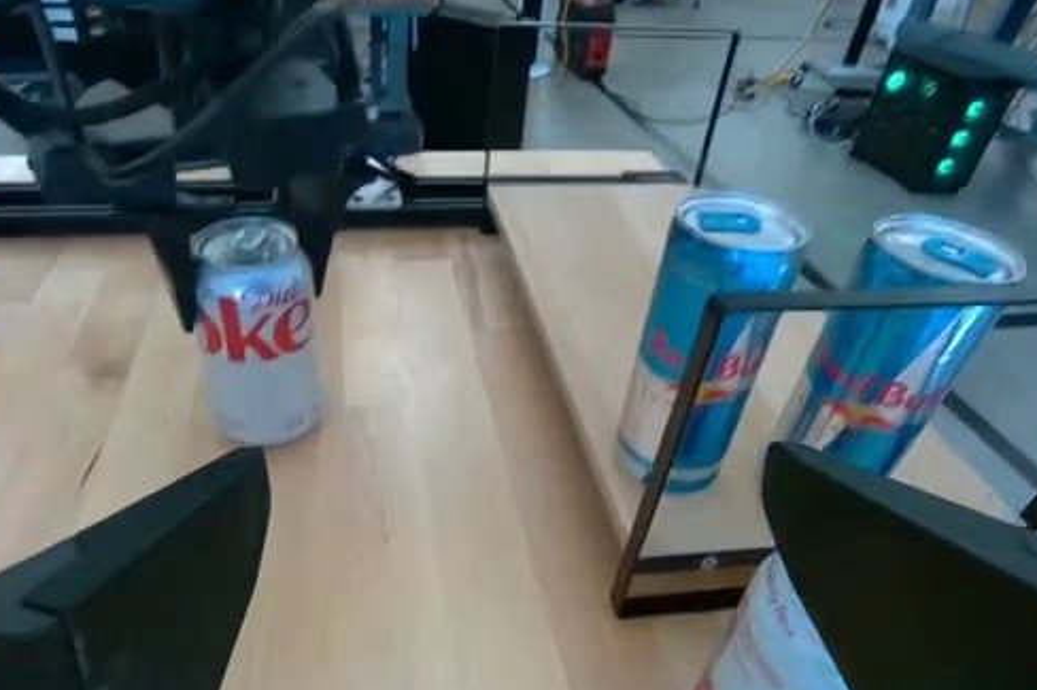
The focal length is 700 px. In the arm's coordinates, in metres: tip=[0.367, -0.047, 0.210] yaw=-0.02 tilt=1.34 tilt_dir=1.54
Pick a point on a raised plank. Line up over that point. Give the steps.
Raised plank: pixel (566, 321)
Where the gripper would land: below the image
Error right in the image ~ 0.074 m
Error up in the image ~ 0.311 m
Image right, in the arm's axes = (cos(yaw), sin(yaw)) = (cos(-0.02), sin(-0.02)) = (1.000, -0.020)
Image up, in the arm's axes = (-sin(yaw), cos(yaw)) = (0.020, 1.000)
Move = error right * image right + error up * image up = 0.074 * (1.000, -0.020) + 0.311 * (0.020, 1.000) = (0.080, 0.310) m
Target = tip + move = (0.367, -0.047) + (0.080, 0.310) = (0.447, 0.263) m
Length of the move = sqrt(0.080**2 + 0.310**2) = 0.320 m
Lined up before moving (within 0.02 m)? 0.320 >= 0.02, so no
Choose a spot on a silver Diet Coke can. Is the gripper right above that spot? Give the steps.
Silver Diet Coke can: pixel (258, 332)
Where the gripper would land: below the image
Error right in the image ~ -0.103 m
Error up in the image ~ 0.225 m
Image right, in the arm's axes = (cos(yaw), sin(yaw)) = (cos(-0.02), sin(-0.02)) = (1.000, -0.020)
Image up, in the arm's axes = (-sin(yaw), cos(yaw)) = (0.020, 1.000)
Move = error right * image right + error up * image up = -0.103 * (1.000, -0.020) + 0.225 * (0.020, 1.000) = (-0.098, 0.227) m
Target = tip + move = (0.367, -0.047) + (-0.098, 0.227) = (0.269, 0.180) m
Length of the move = sqrt((-0.098)**2 + 0.227**2) = 0.247 m
Lined up (within 0.02 m)? 0.247 >= 0.02, so no
